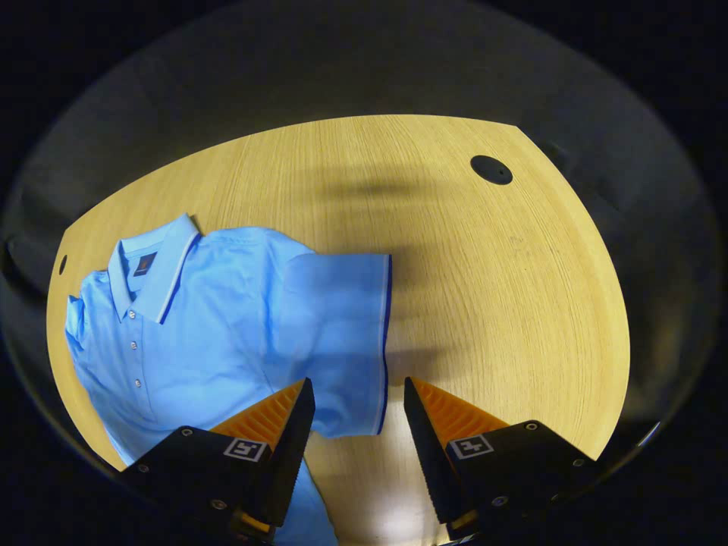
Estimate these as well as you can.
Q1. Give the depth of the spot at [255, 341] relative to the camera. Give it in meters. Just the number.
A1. 0.16

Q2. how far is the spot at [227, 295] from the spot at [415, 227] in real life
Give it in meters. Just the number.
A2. 0.16

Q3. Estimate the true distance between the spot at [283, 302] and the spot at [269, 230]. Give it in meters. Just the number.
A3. 0.07

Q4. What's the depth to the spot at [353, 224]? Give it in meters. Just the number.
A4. 0.19

